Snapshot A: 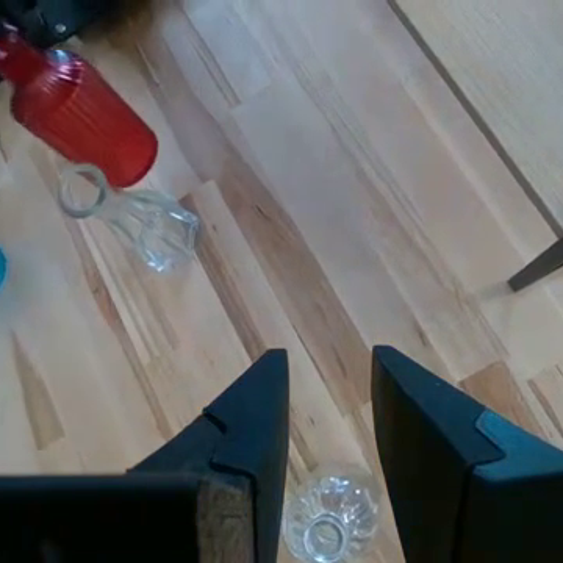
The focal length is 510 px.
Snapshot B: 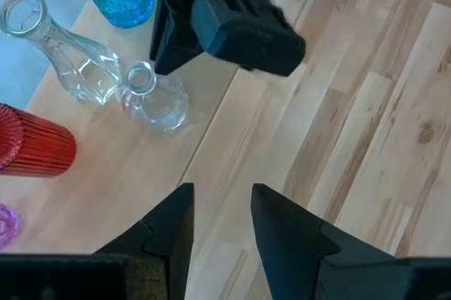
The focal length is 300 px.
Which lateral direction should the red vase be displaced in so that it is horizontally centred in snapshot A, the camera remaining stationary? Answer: right
